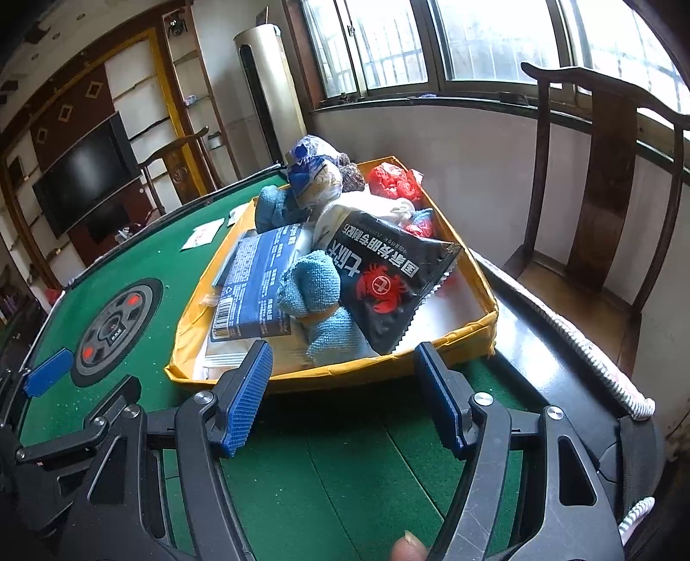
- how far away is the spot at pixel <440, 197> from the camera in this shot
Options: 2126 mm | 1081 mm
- 1081 mm
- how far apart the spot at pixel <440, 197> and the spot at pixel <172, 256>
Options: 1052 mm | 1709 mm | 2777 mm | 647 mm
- 1052 mm
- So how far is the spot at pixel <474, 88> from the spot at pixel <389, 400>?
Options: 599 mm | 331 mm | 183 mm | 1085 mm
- 1085 mm
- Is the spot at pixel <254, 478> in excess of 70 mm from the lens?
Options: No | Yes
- Yes
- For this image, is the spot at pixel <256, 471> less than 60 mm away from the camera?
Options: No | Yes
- No
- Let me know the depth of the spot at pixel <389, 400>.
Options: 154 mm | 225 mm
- 154 mm
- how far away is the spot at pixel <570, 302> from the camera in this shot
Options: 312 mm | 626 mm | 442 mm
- 442 mm
